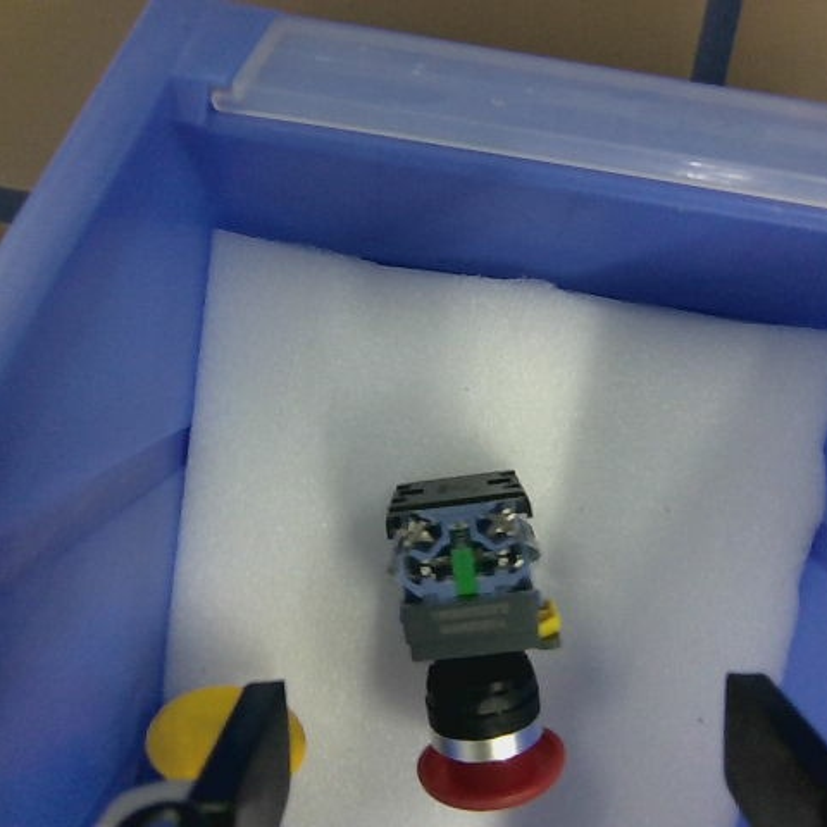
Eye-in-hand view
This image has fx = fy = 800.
**Question:** Is the foam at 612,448 positioned to the left or right of the gripper in this frame?
**Answer:** Right

**Question:** How far must I push the gripper forward so the fingertips line up with the yellow button at 195,729? A rough figure will do.
**Answer:** About 0.03 meters

**Question:** What planar nudge makes the fingers point straight at the yellow button at 195,729? A rough figure will do.
**Answer:** 0.07 meters left; 0.02 meters down

**Question:** How far are you from the red button at 472,662? Measure from the fingertips. A rough figure will do.
**Answer:** About 0.03 meters

**Question:** Project the fingertip-to-foam vector onto the approach axis: how long is it? A rough figure will do.
**Answer:** About 0.06 meters

**Question:** Am I supposed to move up or down in my camera frame to point at the foam?
**Answer:** Up

